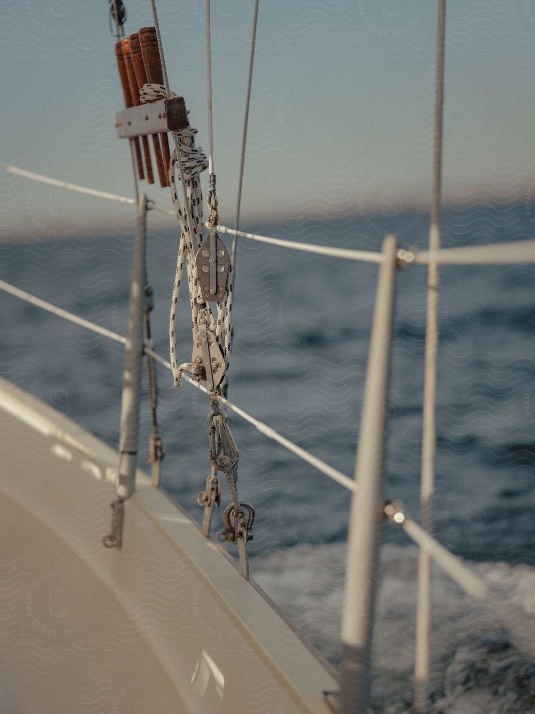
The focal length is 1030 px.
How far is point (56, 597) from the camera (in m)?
2.04
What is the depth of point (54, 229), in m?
2.38
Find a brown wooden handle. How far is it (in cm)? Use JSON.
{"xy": [153, 77], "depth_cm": 186.4}
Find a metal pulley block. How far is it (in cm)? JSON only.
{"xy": [208, 357], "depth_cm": 179.1}
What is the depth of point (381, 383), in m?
1.35
